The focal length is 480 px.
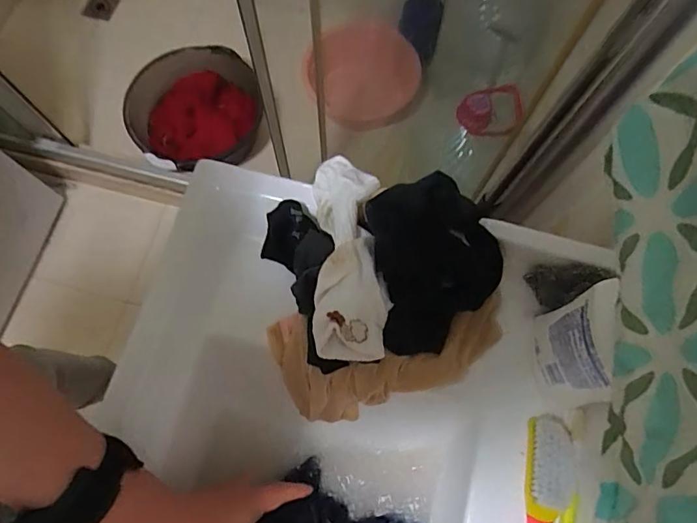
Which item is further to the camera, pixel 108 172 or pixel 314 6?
pixel 108 172

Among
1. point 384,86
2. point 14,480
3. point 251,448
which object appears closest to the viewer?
point 14,480

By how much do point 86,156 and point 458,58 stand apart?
1059 mm

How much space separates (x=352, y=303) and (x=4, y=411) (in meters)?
0.260

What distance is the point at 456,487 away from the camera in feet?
1.703

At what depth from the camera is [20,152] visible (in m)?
1.337

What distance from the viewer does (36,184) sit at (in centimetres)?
136.1

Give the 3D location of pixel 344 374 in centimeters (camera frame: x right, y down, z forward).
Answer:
(-0.4, 11.0, 47.2)

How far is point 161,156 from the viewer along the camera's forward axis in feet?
4.332

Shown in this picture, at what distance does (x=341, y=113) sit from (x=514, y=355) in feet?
3.635

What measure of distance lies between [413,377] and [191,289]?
25.2 centimetres

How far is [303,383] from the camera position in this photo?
0.481 m

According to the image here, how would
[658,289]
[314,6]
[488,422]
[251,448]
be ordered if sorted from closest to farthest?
[658,289], [488,422], [251,448], [314,6]

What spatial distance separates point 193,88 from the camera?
4.501 feet

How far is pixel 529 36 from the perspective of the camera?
44.38 inches

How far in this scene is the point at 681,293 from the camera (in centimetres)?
16.5

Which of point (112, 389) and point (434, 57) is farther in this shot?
point (434, 57)

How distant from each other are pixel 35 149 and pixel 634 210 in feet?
4.998

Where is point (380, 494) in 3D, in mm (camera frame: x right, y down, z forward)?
(34, 253, 527)

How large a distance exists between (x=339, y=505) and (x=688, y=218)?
0.472 meters

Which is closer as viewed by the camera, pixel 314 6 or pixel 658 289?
pixel 658 289

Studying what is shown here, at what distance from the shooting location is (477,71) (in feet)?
4.356

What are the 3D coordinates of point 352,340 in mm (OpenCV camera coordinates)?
(4, 70, 430)
